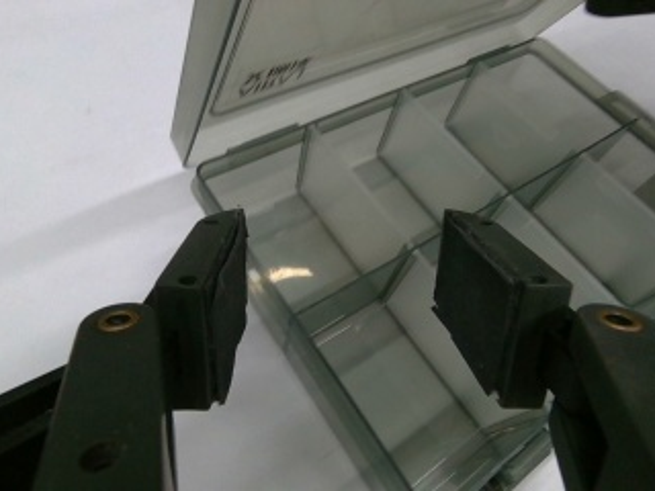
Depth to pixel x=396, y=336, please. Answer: Roughly 17.7 centimeters.
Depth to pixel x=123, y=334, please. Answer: Roughly 6.7 centimeters.
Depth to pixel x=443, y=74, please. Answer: Roughly 20.3 centimeters.
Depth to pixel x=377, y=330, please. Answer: Roughly 17.7 centimeters.
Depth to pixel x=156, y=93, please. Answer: Roughly 22.4 centimeters.
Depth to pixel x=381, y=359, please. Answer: Roughly 17.1 centimeters.
